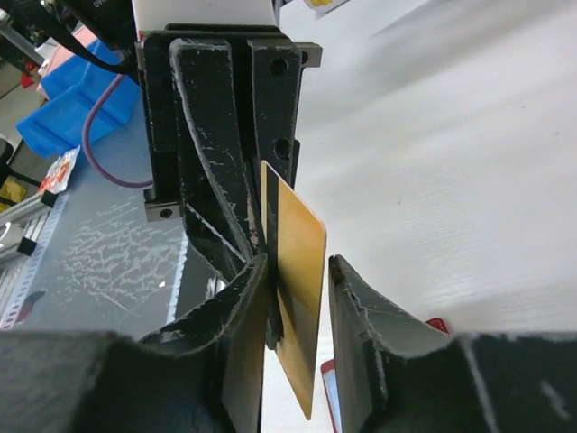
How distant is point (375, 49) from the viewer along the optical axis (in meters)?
0.497

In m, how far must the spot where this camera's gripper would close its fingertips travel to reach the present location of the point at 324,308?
0.204

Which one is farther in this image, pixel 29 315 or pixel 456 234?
pixel 29 315

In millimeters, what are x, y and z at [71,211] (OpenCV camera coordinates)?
(-391, -9, 715)

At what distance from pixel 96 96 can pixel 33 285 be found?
35.6 cm

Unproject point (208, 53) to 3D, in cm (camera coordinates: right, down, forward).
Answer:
(-3.0, -6.1, 14.6)

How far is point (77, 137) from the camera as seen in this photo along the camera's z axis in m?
0.815

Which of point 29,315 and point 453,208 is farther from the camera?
point 29,315

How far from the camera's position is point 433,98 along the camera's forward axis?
1.317 feet

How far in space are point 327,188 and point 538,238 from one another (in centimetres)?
20.3

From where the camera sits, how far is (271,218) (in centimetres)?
14.5

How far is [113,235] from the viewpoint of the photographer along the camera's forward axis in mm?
593

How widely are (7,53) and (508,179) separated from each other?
203.25 inches

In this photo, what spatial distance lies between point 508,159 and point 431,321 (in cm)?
15.4

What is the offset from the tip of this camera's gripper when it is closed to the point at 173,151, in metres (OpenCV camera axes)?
(-0.055, -0.047, 0.027)

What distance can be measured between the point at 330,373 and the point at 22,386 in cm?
29.8

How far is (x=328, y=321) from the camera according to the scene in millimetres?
333

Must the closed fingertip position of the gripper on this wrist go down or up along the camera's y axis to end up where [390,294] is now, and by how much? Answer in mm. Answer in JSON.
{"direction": "down", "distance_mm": 47}

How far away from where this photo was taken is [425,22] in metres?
0.473

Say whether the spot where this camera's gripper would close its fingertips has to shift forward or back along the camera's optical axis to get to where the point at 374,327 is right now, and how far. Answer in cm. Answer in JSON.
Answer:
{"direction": "back", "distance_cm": 7.1}

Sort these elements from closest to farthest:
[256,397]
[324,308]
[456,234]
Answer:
[256,397] < [456,234] < [324,308]

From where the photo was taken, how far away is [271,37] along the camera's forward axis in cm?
16.6

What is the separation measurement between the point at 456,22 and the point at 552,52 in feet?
0.413

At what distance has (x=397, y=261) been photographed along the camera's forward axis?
328mm

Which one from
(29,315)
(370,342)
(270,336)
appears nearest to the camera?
(370,342)

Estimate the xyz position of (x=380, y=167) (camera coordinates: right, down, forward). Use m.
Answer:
(0.094, -0.050, 0.391)

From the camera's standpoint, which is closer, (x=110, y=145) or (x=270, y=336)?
(x=270, y=336)
